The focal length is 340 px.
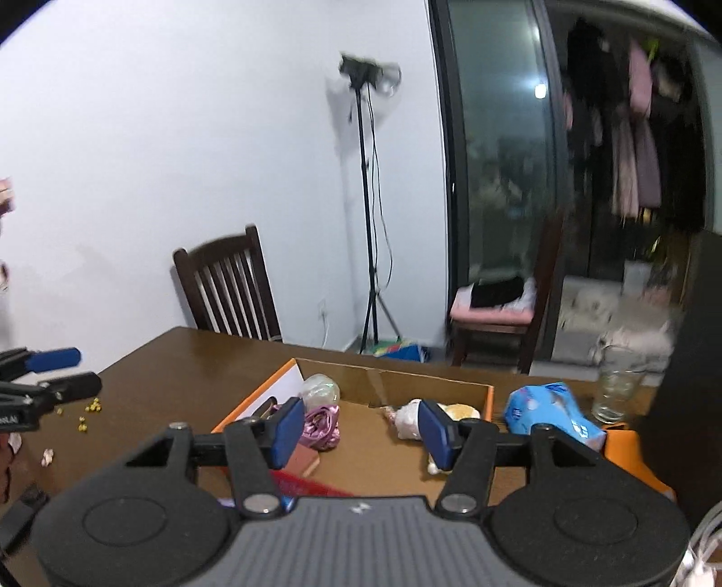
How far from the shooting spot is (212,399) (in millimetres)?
566

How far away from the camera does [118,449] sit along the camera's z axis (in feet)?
1.417

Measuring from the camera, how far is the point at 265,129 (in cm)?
115.5

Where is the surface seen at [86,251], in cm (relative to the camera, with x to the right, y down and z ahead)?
(-68.3, -18.6, 61.0)

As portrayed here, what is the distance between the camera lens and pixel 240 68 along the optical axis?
0.934 m

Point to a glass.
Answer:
(618, 384)

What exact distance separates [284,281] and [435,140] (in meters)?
1.041

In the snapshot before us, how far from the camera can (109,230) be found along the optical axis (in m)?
0.662

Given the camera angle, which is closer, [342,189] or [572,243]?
[342,189]

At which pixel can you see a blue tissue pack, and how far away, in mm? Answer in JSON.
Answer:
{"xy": [553, 413], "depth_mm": 372}

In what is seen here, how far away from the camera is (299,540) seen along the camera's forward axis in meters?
0.046

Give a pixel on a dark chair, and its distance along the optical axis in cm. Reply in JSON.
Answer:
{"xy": [226, 289], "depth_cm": 104.5}

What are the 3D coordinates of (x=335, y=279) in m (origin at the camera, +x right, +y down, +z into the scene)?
(-0.146, -0.262, 1.858)

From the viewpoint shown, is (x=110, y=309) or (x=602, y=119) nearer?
(x=110, y=309)

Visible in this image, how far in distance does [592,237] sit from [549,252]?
2056mm

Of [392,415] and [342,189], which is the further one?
[342,189]

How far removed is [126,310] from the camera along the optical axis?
2.458 feet

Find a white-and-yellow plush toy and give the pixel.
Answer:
[411,420]

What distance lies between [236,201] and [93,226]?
56.5 centimetres

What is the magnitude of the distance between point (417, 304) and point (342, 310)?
43.4cm

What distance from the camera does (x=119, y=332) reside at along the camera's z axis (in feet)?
2.419
